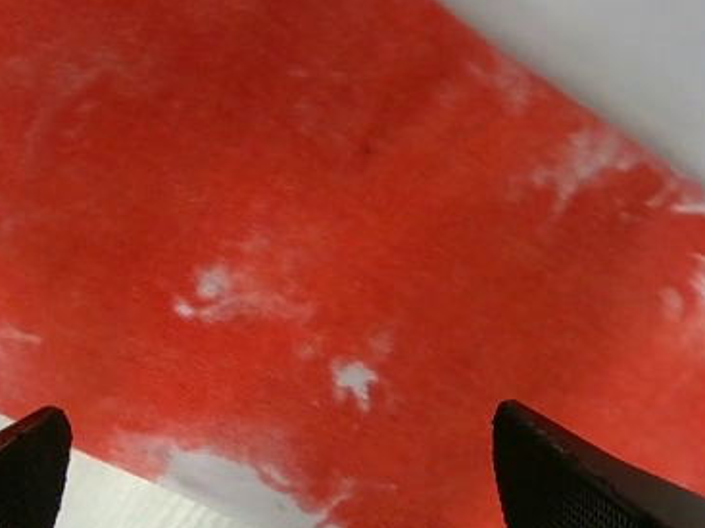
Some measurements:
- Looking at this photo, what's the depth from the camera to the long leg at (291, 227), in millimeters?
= 191
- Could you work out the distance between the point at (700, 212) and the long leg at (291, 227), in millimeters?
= 117
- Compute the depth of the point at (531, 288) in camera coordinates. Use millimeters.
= 213
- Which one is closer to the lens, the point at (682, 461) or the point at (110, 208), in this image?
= point at (110, 208)
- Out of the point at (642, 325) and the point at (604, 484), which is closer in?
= point at (604, 484)
